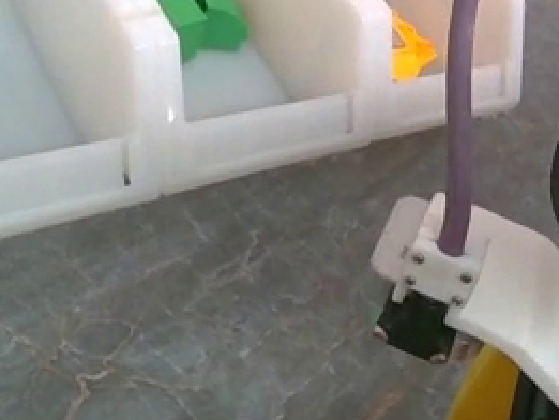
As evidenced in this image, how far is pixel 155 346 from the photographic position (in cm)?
35.7

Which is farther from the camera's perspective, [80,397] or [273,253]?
[273,253]

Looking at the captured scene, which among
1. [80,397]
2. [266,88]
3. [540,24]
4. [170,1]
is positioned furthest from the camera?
[540,24]

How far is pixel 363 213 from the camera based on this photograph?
17.33 inches

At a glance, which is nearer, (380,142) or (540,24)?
(380,142)

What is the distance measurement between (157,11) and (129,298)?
0.120 m

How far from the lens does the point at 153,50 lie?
34.3 centimetres

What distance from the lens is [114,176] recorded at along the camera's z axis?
351 mm

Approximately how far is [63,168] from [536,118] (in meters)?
0.332

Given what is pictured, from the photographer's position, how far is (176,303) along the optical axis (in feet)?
1.220

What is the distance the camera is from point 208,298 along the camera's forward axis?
1.243 ft

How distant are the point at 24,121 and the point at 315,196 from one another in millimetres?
144

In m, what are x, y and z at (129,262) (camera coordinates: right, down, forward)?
(-0.063, 0.021, 0.375)

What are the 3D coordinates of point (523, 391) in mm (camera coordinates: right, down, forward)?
(77, 57, 266)

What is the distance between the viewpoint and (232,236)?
40.2 cm

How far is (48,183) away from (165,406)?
0.321 ft

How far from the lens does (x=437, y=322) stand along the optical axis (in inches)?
9.83

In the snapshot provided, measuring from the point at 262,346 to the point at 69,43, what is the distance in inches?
6.26

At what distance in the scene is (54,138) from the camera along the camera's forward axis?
394mm

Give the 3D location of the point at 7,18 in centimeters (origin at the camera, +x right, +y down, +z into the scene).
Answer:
(-13.4, -9.5, 42.3)

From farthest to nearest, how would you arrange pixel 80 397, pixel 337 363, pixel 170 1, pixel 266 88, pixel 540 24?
pixel 540 24, pixel 266 88, pixel 170 1, pixel 337 363, pixel 80 397

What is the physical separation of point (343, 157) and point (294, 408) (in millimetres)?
148
